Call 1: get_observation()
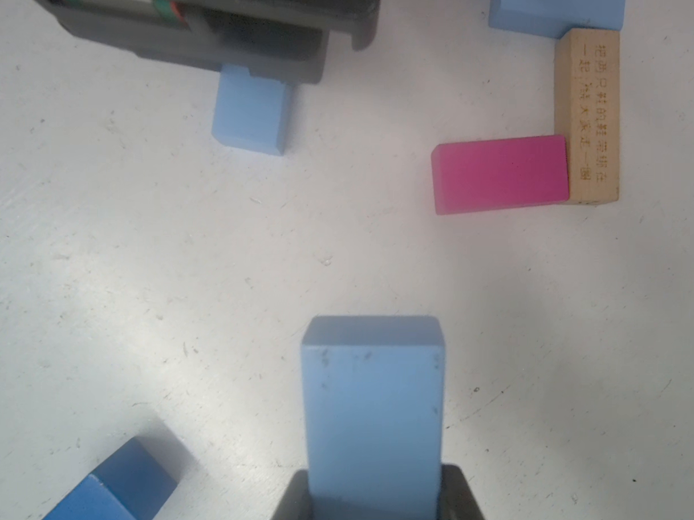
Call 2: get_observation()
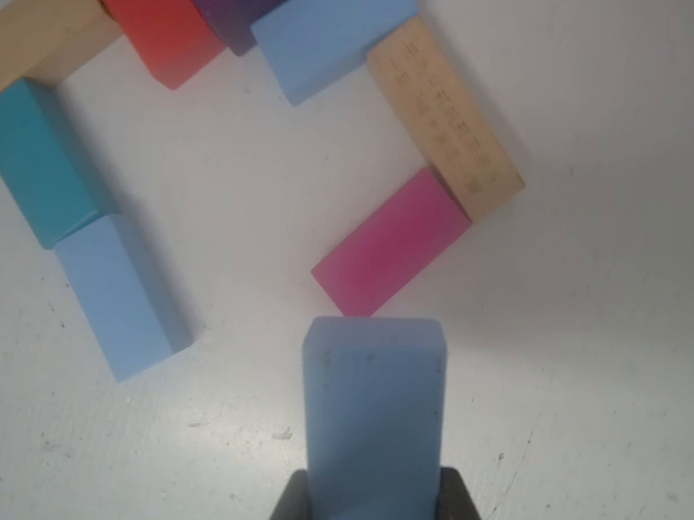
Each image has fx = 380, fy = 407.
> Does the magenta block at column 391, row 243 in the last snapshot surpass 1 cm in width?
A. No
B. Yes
B
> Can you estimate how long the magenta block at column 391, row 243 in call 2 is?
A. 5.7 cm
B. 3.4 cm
A
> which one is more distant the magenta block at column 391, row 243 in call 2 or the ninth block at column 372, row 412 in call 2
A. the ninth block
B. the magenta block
B
